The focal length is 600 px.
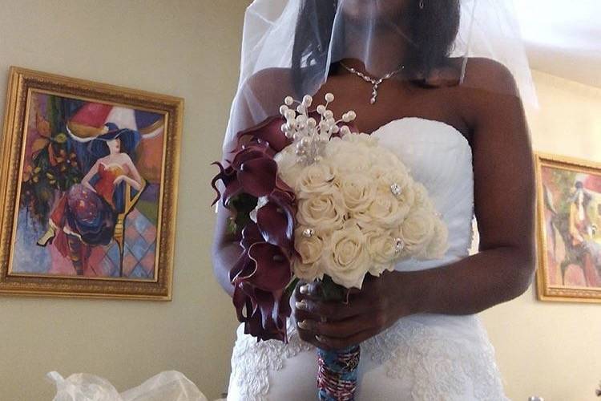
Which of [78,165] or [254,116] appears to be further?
[78,165]

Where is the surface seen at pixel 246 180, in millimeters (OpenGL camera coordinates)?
(-50, 19, -562)

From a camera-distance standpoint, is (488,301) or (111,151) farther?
(111,151)

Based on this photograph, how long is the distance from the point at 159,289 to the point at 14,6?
3.50ft

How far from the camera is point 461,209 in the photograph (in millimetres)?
820

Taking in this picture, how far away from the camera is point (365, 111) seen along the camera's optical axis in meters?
0.87

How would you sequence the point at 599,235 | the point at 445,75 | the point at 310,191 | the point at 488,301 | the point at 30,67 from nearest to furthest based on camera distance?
the point at 310,191
the point at 488,301
the point at 445,75
the point at 30,67
the point at 599,235

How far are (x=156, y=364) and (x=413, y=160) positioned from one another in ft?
4.97

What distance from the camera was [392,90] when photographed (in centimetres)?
89

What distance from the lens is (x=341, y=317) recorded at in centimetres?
61

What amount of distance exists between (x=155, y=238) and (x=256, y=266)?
1.62 meters

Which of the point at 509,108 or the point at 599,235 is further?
the point at 599,235

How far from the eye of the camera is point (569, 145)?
307cm

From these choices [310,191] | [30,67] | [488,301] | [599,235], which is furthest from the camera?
[599,235]

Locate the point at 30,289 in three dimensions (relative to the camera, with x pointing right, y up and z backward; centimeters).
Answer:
(-84, -28, -188)

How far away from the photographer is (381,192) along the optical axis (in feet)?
1.89

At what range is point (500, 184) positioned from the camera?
81cm

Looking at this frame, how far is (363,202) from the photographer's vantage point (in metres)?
0.56

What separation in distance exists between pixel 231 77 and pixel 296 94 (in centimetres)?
149

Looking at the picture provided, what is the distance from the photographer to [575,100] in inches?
124

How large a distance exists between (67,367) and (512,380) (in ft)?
6.20

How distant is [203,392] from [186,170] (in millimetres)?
784

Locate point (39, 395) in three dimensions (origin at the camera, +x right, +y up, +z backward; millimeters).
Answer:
(-802, -600, -1854)
